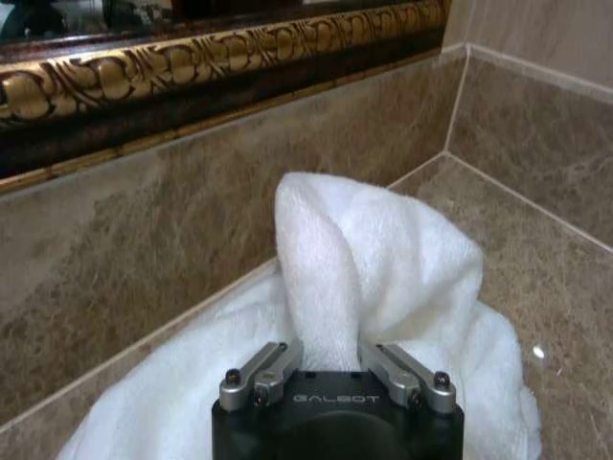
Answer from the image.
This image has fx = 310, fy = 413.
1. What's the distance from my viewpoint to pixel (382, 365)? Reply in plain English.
13.5 centimeters.
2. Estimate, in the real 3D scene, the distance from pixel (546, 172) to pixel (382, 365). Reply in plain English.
35.6 centimeters or so.
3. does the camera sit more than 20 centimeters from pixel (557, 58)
Yes.
